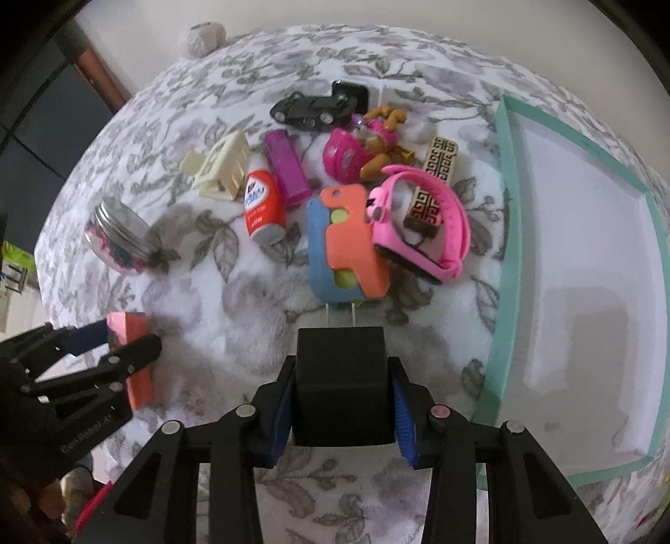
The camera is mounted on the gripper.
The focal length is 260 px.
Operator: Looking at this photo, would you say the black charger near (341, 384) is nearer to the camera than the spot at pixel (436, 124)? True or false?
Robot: True
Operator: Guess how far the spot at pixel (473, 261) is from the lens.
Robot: 14.3 centimetres
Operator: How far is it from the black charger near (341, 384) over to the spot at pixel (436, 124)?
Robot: 21.4 centimetres
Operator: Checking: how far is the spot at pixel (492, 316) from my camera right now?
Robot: 13.3 centimetres
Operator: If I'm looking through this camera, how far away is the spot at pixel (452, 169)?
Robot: 14.5 centimetres
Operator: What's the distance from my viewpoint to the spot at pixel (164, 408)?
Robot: 14.0 centimetres
